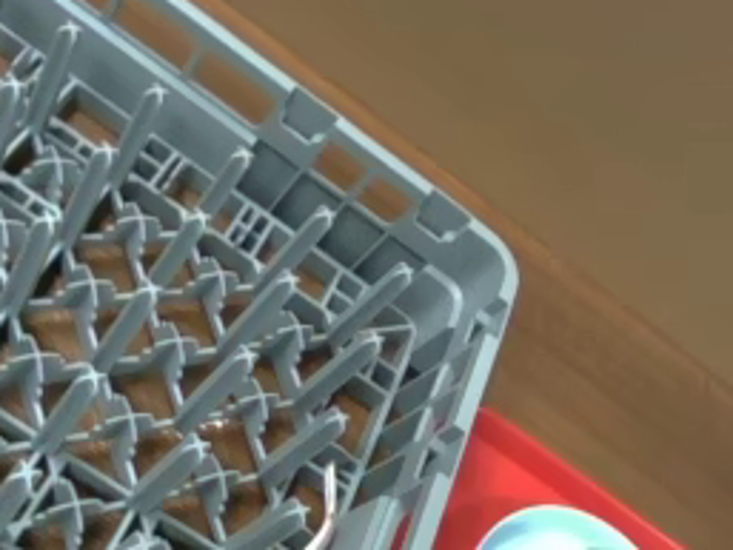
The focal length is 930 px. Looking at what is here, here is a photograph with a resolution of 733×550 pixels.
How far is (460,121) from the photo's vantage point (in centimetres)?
68.6

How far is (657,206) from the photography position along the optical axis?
0.677 meters

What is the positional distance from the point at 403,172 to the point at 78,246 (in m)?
0.186

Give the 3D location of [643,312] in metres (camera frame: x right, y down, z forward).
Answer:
(0.217, 0.030, 0.741)

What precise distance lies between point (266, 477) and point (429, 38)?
1.093ft

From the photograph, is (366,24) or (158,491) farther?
(366,24)

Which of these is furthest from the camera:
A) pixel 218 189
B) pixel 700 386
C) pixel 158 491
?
pixel 700 386

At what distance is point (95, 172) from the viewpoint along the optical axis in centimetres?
49.0

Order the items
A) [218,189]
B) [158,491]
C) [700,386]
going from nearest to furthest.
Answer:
[158,491], [218,189], [700,386]

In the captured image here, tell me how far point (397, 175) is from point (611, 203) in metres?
0.222

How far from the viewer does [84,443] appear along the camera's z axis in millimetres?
440

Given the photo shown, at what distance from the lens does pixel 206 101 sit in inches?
21.16

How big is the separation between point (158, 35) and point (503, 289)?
0.241 meters

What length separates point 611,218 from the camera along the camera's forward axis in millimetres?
697

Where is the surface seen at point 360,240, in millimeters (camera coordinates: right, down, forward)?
(-4, -20, 578)

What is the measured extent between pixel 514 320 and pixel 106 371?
1.031ft

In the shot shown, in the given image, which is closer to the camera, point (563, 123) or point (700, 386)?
point (563, 123)

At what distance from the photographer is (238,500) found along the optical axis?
1.547 ft

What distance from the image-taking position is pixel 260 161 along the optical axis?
1.829ft

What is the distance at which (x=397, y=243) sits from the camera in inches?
22.40

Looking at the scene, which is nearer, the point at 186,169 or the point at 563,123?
the point at 186,169

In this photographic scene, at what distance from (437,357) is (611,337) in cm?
22.4

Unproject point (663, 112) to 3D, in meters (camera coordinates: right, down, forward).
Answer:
(0.195, -0.106, 0.632)
